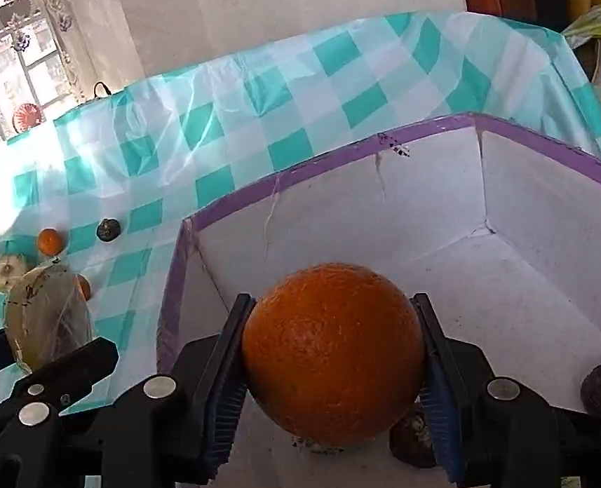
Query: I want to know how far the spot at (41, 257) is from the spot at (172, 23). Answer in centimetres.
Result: Around 76.1 centimetres.
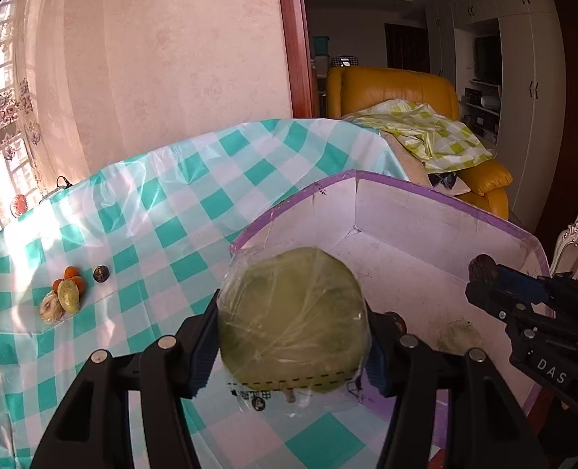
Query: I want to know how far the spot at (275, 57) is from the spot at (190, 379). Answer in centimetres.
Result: Around 81.3 centimetres.
